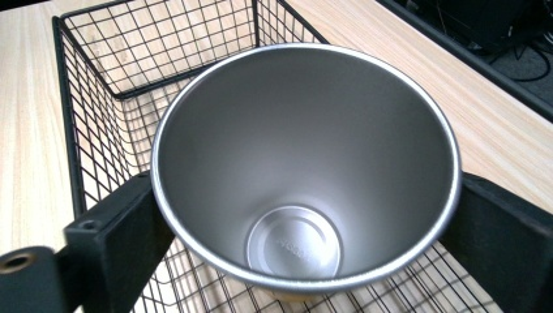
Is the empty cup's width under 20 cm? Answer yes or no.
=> Yes
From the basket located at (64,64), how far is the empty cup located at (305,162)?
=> roughly 15.1 cm
